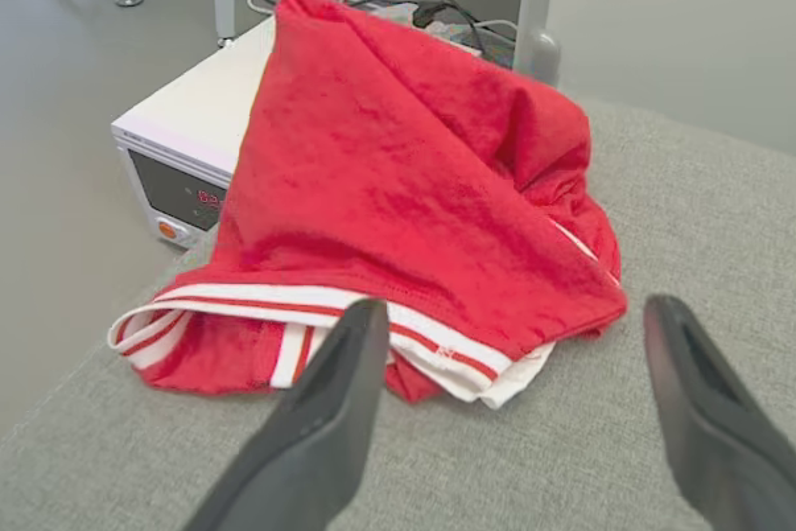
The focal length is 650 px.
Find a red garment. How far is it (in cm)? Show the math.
Pixel: (407, 201)
Opposite edges: (232, 185), (582, 335)
Apparent size = √((582 - 232)² + (335 - 185)²) = 381 px
Physical size ≈ 15.1 cm
Distance = focal length × physical size / apparent size = 650 × 15.1 / 381 = 25.8 cm
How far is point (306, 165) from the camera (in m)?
0.245
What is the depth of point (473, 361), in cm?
22.7
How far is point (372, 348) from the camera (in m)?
0.095
